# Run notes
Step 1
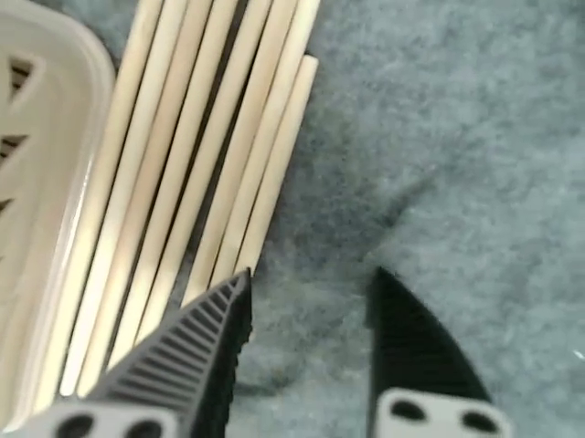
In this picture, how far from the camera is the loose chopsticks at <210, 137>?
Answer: about 11.7 centimetres
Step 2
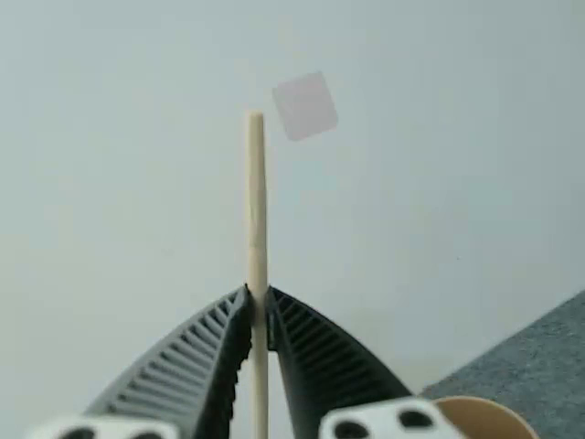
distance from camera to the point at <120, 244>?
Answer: about 40.1 centimetres
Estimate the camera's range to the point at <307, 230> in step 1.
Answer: about 12.5 centimetres
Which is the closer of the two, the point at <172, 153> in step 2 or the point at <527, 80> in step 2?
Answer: the point at <172, 153> in step 2
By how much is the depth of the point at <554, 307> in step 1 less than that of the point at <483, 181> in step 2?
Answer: 34.4 centimetres
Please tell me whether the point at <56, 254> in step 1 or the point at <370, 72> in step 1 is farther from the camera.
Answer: the point at <56, 254> in step 1
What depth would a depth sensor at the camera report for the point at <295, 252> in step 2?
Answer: about 44.1 centimetres
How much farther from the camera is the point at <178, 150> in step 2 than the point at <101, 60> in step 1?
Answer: 28.1 centimetres
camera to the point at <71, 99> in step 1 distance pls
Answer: about 11.1 centimetres
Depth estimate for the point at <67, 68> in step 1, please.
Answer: about 10.8 centimetres
